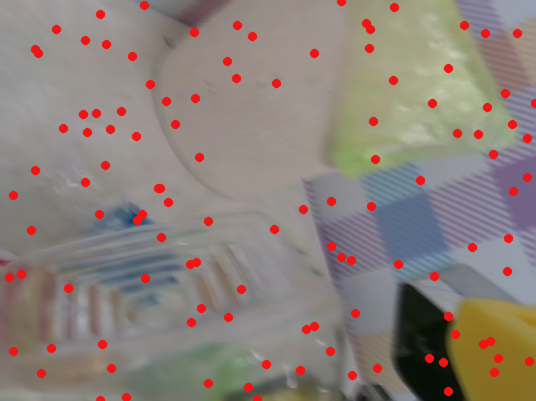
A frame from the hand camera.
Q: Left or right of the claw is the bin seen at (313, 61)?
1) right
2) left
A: 1
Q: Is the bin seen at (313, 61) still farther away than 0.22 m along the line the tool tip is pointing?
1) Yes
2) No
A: 1
